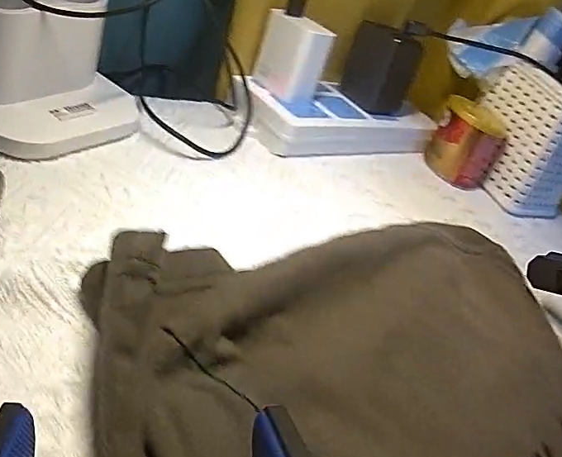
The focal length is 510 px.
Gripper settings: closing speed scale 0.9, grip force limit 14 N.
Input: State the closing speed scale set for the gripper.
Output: 0.9
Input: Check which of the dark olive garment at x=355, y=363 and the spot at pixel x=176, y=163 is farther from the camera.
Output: The spot at pixel x=176, y=163.
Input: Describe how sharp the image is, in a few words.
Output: Somewhat soft and blurry
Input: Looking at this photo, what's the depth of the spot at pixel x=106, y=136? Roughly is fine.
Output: 28 cm.
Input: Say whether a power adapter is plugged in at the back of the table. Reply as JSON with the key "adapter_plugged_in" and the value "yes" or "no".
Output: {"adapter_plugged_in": "yes"}
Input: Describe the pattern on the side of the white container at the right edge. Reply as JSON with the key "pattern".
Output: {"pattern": "rows of small holes"}
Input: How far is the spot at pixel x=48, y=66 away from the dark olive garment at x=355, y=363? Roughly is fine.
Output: 23 cm.
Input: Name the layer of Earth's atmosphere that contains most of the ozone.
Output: The stratosphere
